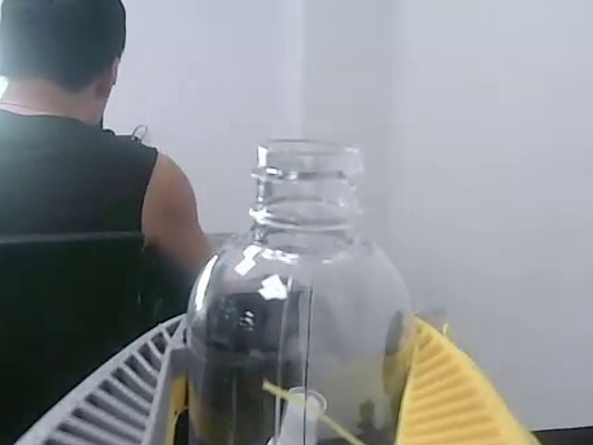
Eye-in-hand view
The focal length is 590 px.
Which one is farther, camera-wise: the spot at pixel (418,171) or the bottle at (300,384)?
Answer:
spot at pixel (418,171)
